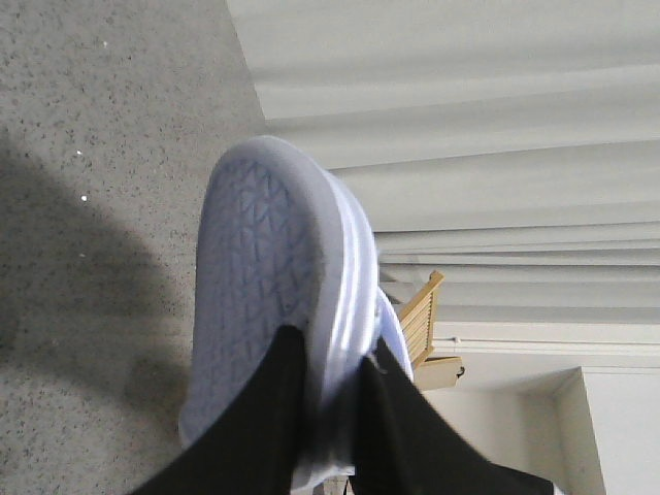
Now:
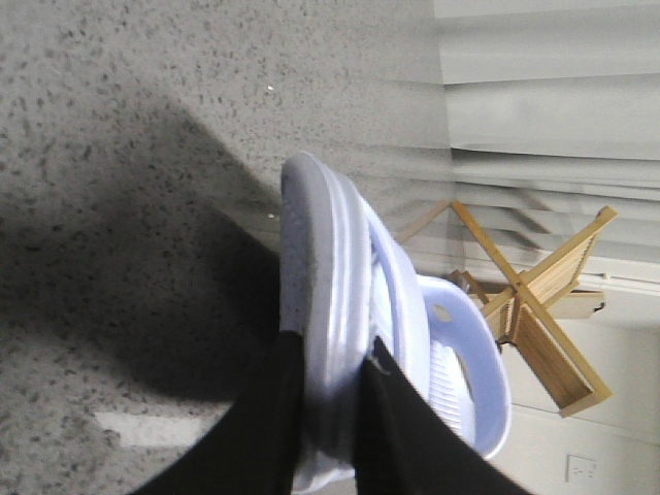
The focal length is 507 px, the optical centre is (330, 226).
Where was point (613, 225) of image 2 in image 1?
[447, 290]
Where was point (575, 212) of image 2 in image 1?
[417, 281]
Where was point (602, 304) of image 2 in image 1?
[462, 369]
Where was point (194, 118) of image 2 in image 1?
[2, 168]
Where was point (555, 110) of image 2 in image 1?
[377, 192]
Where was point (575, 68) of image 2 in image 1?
[382, 156]
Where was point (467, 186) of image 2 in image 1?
hidden
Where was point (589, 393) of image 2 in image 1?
hidden
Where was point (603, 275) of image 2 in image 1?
[454, 339]
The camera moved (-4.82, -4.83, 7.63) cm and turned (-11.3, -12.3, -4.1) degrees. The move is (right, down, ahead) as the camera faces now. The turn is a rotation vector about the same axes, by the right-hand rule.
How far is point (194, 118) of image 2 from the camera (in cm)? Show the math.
In image 1: (2, 168)
Lens distortion: small
With the camera's turn undone = (2, 168) rotated by (11.3, 12.3, 4.1) degrees = (137, 56)
Disparity in y = 56 - 118 = -62 px
Pixels from centre = 56 - 226 = -170 px
Depth = (focal length × move down - pixels from centre × move ahead) / disparity = (507 × (-4.83) - (-170) × 7.63) / (-62) = (-2448.81 - (-1297.1)) / (-62) = -1151.71 / (-62) = 18.6 cm
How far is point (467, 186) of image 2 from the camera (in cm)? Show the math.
In image 1: hidden, so can't triangulate
Estimated depth ≈ 104.5 cm
